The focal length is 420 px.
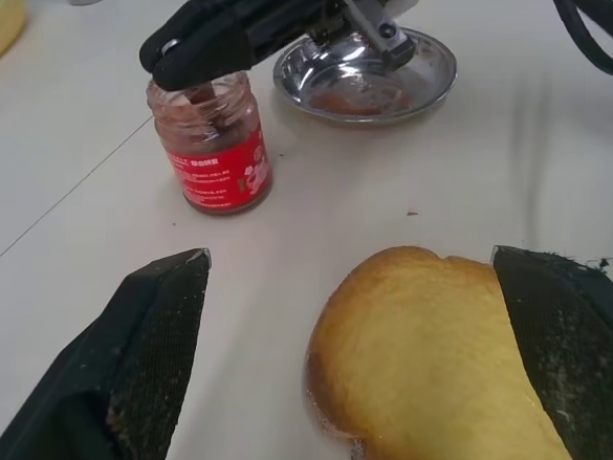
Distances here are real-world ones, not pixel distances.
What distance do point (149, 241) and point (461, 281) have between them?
0.177m

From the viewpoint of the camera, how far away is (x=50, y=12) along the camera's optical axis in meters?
0.509

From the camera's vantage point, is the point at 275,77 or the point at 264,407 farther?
the point at 275,77

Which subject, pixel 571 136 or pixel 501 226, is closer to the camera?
pixel 501 226

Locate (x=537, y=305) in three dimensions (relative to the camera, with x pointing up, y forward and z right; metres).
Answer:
(-0.015, 0.081, 0.046)

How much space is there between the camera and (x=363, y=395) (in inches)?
6.30

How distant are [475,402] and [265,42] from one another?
16.3 cm

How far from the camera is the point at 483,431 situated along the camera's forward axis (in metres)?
0.147

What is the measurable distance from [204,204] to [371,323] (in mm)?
123

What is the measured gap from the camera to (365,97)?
324 millimetres

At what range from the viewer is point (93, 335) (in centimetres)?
6.5

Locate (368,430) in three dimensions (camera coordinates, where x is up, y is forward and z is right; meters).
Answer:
(-0.074, 0.152, 0.023)

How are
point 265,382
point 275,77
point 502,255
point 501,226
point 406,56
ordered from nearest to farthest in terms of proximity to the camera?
point 502,255, point 406,56, point 265,382, point 501,226, point 275,77

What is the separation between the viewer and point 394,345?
0.565 feet

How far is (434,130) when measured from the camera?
0.289 m

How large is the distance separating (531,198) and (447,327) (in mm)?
116

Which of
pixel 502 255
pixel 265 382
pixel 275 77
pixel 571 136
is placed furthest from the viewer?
pixel 275 77

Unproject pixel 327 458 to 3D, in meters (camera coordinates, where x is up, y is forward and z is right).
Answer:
(-0.092, 0.165, 0.008)

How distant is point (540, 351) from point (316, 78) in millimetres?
305

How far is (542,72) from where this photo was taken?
0.321 meters

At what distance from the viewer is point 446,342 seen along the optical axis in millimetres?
170

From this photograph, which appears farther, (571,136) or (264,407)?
(571,136)

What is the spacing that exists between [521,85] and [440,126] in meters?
0.084
